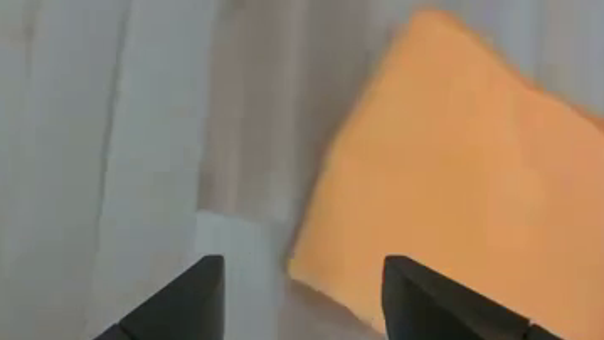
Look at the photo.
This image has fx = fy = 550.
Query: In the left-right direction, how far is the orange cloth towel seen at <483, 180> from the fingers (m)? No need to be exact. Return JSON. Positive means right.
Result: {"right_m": 0.11}
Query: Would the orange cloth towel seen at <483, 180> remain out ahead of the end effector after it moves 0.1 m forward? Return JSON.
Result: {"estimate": true}
